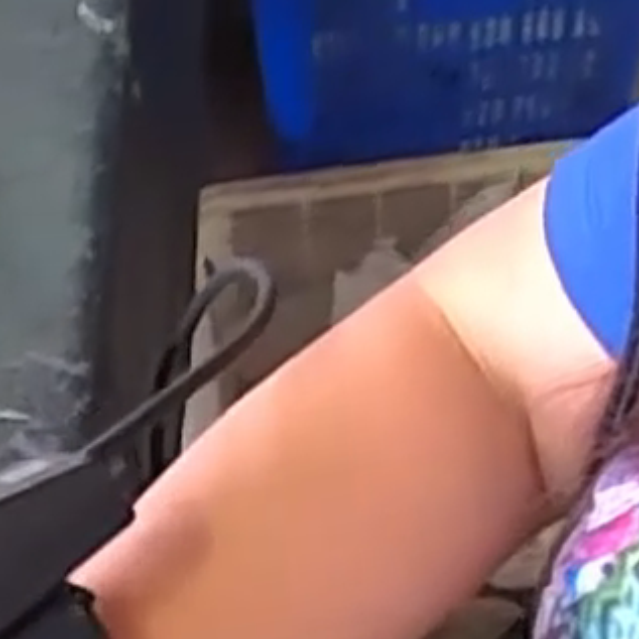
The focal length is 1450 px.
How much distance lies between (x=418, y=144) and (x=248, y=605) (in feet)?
3.942

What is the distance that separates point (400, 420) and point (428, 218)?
99.9cm

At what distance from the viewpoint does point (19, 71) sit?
0.563 meters

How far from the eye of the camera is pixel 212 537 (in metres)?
0.314

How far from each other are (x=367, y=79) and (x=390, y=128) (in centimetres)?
5.5

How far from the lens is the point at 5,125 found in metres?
0.541

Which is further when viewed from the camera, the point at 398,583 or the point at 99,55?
the point at 99,55

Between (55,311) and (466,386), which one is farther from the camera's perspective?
(55,311)

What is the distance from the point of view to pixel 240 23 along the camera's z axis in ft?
4.317

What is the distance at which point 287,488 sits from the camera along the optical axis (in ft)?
1.046

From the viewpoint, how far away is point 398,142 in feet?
4.849

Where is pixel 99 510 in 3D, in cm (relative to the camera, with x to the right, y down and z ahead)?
(-4.4, 3.8, 28.7)

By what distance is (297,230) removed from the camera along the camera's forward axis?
131.8 cm

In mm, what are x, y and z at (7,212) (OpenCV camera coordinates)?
(-112, -38, 515)

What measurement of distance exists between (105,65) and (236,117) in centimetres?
83.8

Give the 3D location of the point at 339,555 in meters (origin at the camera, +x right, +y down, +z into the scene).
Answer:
(0.004, 0.052, 0.321)

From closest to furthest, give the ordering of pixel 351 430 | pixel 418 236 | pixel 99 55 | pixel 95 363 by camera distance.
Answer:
pixel 351 430, pixel 95 363, pixel 99 55, pixel 418 236

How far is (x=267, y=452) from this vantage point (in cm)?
32.1

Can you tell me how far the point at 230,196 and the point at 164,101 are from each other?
0.124 m

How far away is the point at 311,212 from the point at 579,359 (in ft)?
3.310

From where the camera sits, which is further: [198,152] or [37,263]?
[198,152]

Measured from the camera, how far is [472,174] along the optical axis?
1298 mm

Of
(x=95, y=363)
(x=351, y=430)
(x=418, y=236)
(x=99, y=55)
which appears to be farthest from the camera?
(x=418, y=236)
